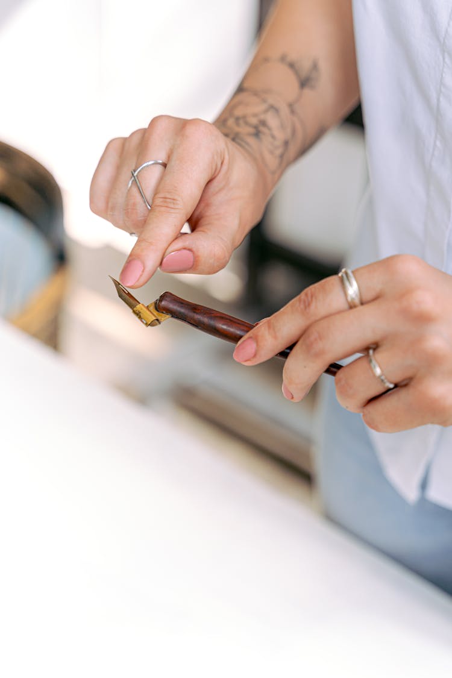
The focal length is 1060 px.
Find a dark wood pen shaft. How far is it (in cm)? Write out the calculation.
Pixel: (215, 322)
Endpoints: (156, 300), (338, 369)
Apparent size = √((338 − 156)² + (369 − 300)²) = 195 px
Physical size ≈ 8.6 cm
Depth = focal length × physical size / apparent size = 1060 × 8.6 / 195 = 46.7 cm
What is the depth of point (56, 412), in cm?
68.5
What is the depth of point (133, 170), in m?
0.50
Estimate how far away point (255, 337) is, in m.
0.46
